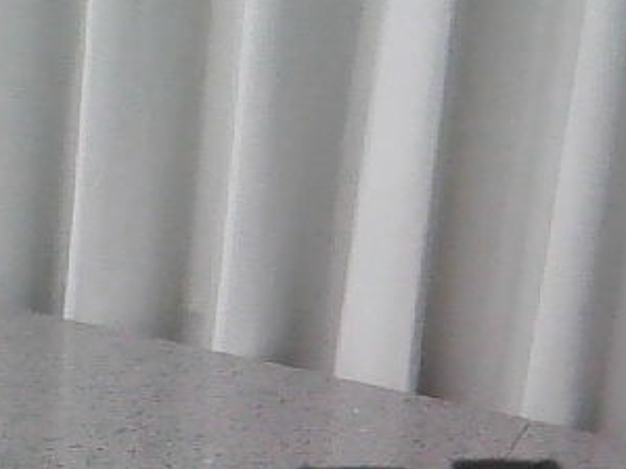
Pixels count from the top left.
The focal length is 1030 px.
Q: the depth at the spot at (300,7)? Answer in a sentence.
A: It's about 78.7cm away.
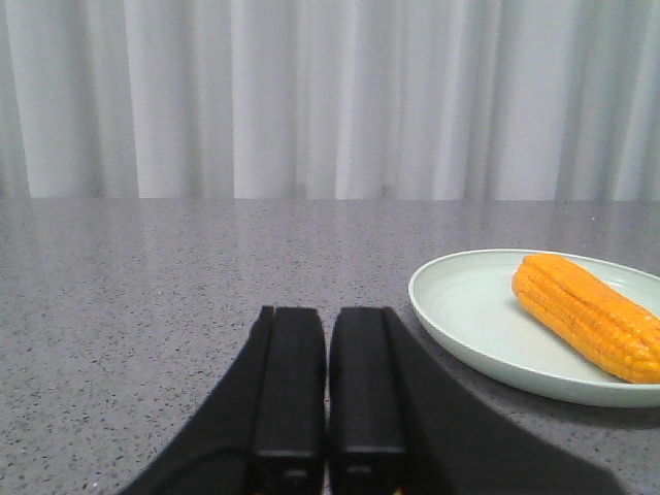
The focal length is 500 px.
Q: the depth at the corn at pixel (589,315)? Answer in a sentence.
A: It's about 30.4cm away.
